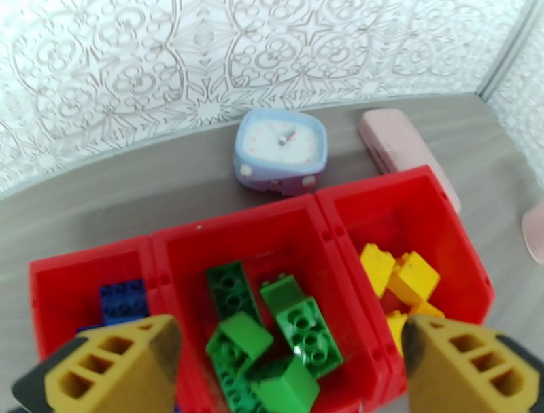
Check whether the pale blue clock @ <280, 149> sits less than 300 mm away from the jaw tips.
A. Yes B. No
A
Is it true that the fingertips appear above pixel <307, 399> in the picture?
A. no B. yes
B
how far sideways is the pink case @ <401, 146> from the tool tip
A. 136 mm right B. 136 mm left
A
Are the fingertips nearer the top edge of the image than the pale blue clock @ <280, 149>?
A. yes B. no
B
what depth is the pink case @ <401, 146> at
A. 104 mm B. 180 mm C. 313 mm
C
